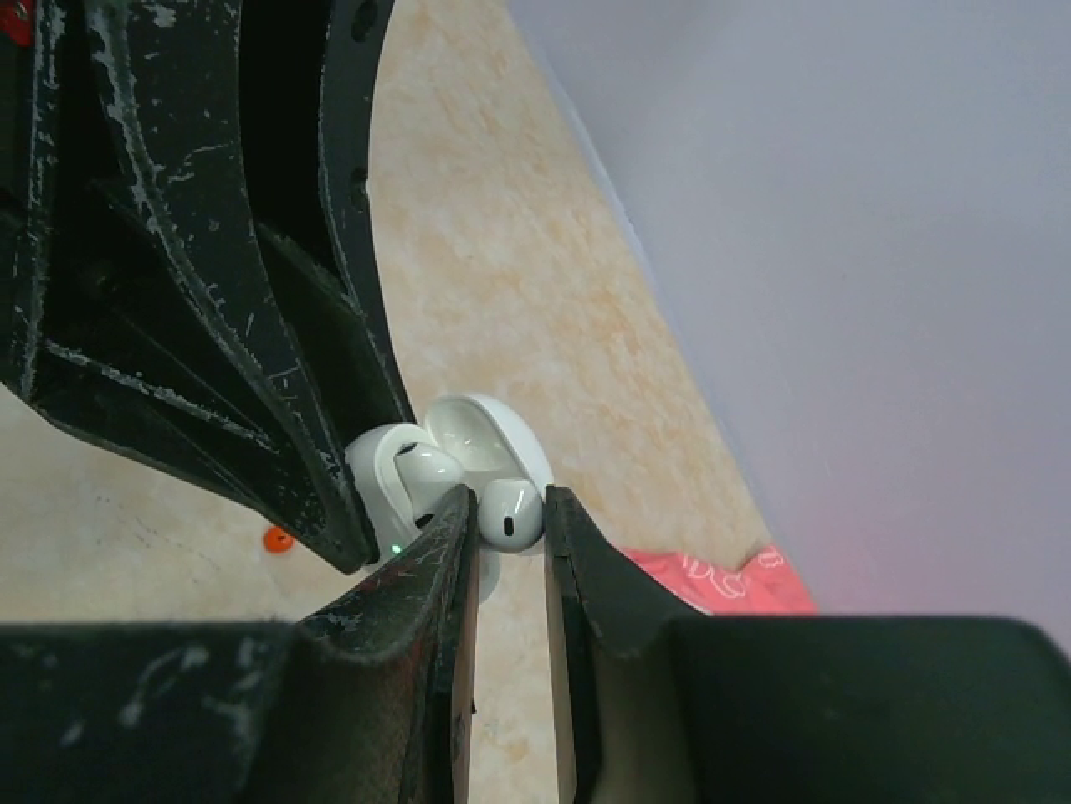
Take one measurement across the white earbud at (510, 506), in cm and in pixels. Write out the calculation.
Actual size ≈ 1.5 cm
Edge pixels: (510, 479), (510, 551)
Apparent size = 551 − 479 = 72 px
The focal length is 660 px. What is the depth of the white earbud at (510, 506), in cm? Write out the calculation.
Distance = focal length × actual size / apparent size = 660 × 1.5 / 72 = 13.8 cm
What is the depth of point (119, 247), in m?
0.114
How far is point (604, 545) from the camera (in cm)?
10.5
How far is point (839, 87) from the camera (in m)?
0.587
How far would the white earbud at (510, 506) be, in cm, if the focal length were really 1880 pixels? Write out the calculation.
Distance = focal length × actual size / apparent size = 1880 × 1.5 / 72 = 39.2 cm
